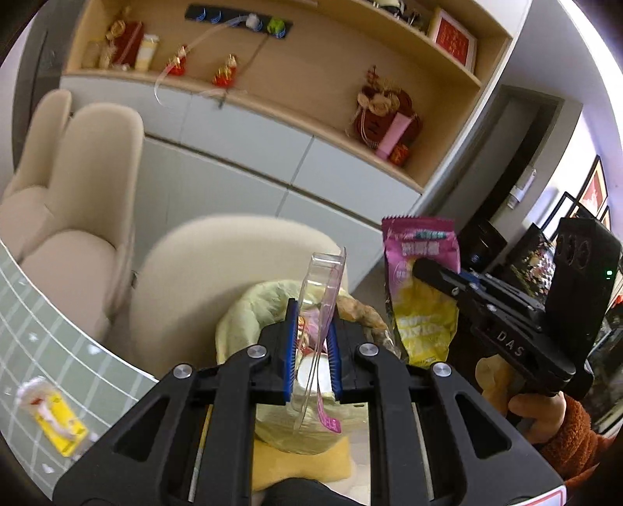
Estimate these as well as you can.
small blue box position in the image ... Not in view
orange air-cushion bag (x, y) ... Orange air-cushion bag not visible
the spot at pixel x=300, y=180 distance from viewpoint ... 29.4 inches
cream chair position in the image ... x=203, y=273
3D distance between the spot at pixel x=484, y=233 and the yellow-green trash bag at x=249, y=311 ... 66.0 inches
the spot at pixel x=265, y=117/the spot at pixel x=435, y=204 farther from lens ... The spot at pixel x=435, y=204
